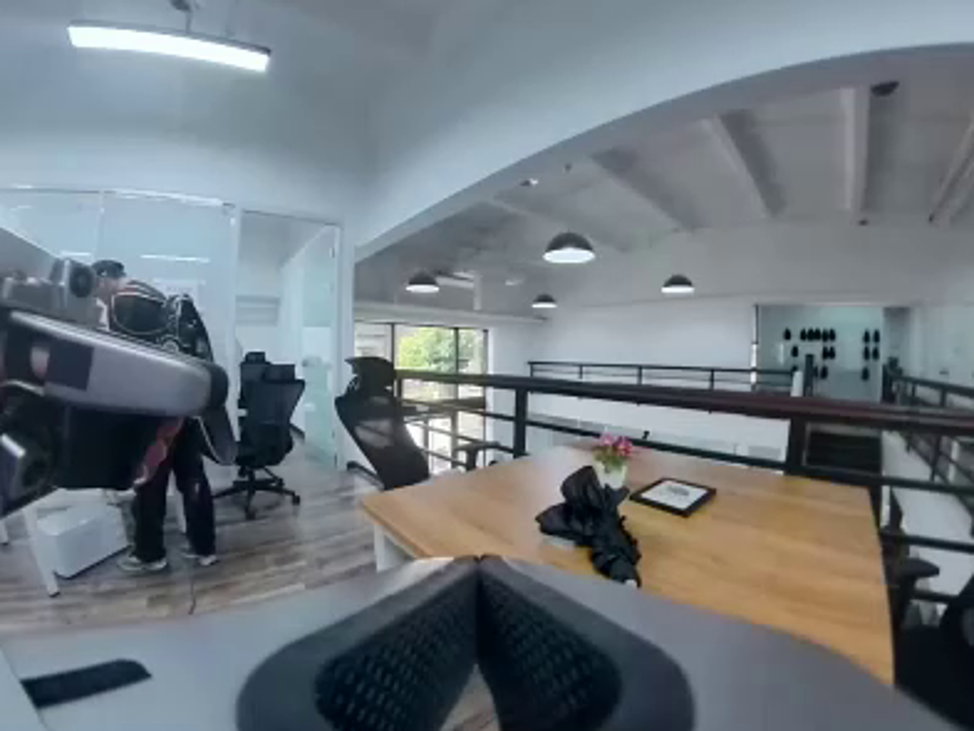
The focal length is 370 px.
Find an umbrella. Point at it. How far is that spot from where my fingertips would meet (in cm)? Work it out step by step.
Where the fingertips would meet: at (458, 554), depth ≈ 10.7 cm
Umbrella: at (596, 524), depth ≈ 63.0 cm
Ahead = object depth − fingertip depth = 63.0 − 10.7 = 52.3 cm
Right of the fingertips ≈ 21.2 cm
Down from the fingertips ≈ 20.9 cm
Straight-line distance = √(ahead² + right² + down²) = √(52.3² + 21.2² + 20.9²) = 60.2 cm
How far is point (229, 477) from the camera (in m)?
2.592
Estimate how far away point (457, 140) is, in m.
2.258
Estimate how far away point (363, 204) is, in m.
3.345
